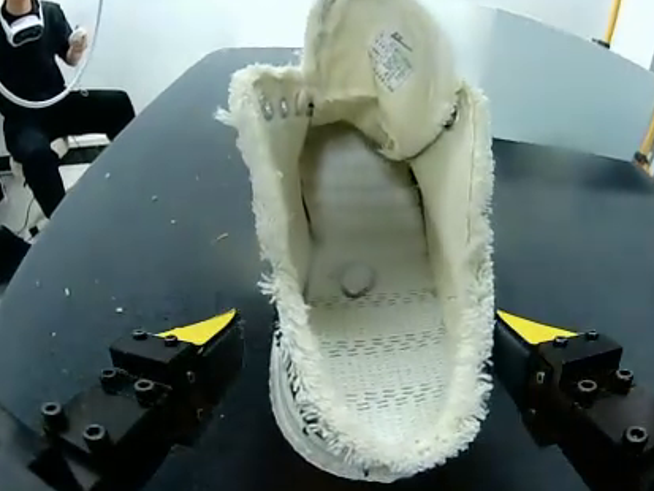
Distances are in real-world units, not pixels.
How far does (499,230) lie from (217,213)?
187 millimetres

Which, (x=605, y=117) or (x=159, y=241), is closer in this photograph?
(x=159, y=241)

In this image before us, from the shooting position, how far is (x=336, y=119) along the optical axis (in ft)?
0.564

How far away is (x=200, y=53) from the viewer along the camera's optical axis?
1310 mm

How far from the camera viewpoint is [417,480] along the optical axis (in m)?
0.100

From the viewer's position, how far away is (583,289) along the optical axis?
0.537 ft

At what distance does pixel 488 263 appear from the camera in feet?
0.339

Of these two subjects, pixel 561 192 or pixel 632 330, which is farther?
pixel 561 192

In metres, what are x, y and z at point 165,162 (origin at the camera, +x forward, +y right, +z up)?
(0.250, -0.137, 0.064)

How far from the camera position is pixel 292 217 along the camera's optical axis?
13.8cm

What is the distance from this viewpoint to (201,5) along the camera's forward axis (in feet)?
3.749

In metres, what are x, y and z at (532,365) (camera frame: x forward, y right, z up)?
(0.073, 0.053, -0.034)

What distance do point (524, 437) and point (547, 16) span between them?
1.898 meters

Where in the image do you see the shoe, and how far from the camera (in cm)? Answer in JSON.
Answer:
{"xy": [368, 303], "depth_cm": 15.0}

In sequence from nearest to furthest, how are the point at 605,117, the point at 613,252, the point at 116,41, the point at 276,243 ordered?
1. the point at 276,243
2. the point at 613,252
3. the point at 605,117
4. the point at 116,41

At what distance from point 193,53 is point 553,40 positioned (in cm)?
154.9

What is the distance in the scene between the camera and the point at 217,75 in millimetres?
439

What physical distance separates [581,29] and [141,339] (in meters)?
2.125
